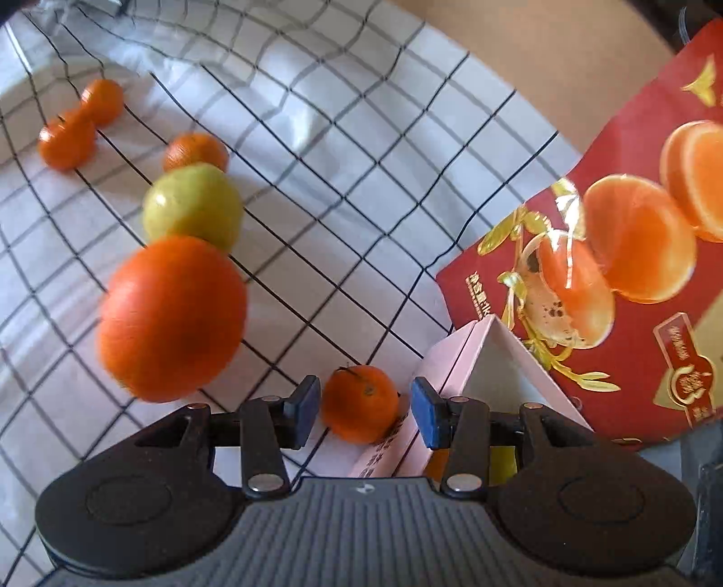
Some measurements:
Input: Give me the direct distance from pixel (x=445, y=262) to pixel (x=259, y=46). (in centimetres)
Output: 25.4 centimetres
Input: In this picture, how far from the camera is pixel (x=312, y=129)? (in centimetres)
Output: 23.0 centimetres
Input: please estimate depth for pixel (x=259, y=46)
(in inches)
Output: 8.4 inches
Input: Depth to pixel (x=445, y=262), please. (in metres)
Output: 0.287 metres
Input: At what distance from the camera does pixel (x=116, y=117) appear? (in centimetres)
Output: 19.6 centimetres
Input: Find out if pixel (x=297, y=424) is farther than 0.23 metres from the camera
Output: no
